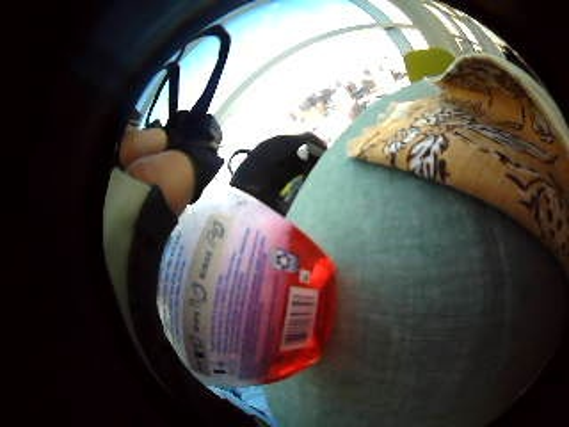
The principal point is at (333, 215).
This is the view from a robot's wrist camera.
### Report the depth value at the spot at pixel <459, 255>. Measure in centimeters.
3.0 cm.

